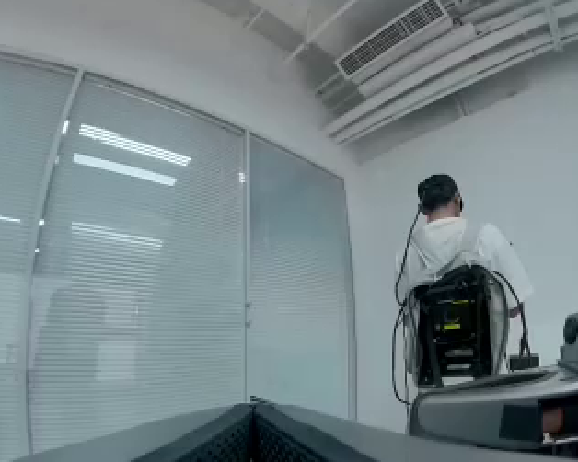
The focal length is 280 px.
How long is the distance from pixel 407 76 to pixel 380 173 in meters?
0.90

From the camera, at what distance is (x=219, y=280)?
150.2 centimetres

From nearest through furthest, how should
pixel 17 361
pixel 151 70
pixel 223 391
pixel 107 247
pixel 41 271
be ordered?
pixel 17 361 < pixel 41 271 < pixel 107 247 < pixel 223 391 < pixel 151 70

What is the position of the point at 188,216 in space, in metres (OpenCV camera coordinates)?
(-0.553, -0.091, 1.484)

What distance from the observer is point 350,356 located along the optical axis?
2.10m

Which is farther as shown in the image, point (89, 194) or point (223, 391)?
point (223, 391)

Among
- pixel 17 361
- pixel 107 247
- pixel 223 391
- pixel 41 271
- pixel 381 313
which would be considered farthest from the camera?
pixel 381 313

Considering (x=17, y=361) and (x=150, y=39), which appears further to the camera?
(x=150, y=39)

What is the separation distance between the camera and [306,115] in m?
2.61

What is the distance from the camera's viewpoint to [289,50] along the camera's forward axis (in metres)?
2.66

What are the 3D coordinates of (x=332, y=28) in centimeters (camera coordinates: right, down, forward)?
(42.7, -184.7, 231.3)

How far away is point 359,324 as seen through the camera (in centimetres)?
229.0

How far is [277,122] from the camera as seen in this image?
89.18 inches

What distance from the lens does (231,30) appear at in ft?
7.32

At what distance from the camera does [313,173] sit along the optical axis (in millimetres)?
2411

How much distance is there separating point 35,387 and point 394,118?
3031mm

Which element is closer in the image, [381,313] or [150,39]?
[150,39]

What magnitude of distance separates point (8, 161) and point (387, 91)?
261.3 centimetres

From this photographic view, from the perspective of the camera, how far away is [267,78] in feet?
7.75

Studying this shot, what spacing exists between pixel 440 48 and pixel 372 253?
1754mm

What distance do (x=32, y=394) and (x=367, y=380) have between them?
2259 millimetres

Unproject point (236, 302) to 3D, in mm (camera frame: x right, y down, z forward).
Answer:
(-298, 411, 1533)

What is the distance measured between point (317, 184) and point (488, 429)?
7.692 feet
